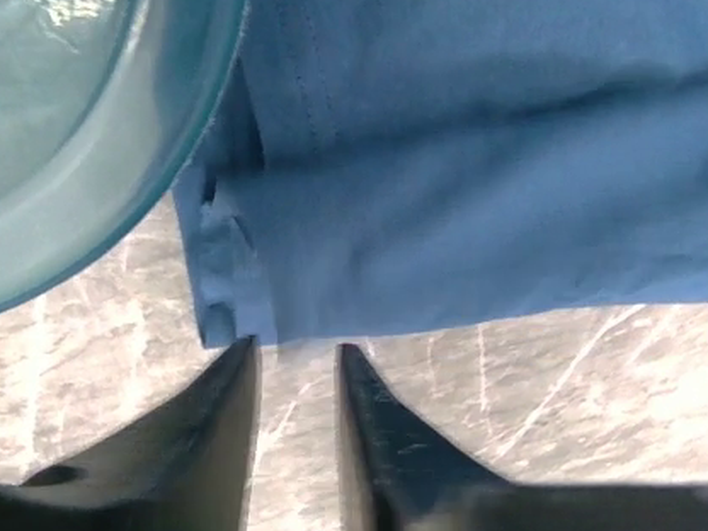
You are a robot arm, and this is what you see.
point (125, 334) camera distance: 24.1 centimeters
distance from camera to point (245, 169): 20.1 centimeters
point (683, 28) distance from lens: 19.7 centimeters
distance from camera to point (26, 336): 23.2 centimeters
distant one of point (256, 145), point (174, 453): point (256, 145)
point (288, 502) depth estimate: 35.6 centimeters
Distance (point (288, 502), point (174, 453)): 29.3 centimeters
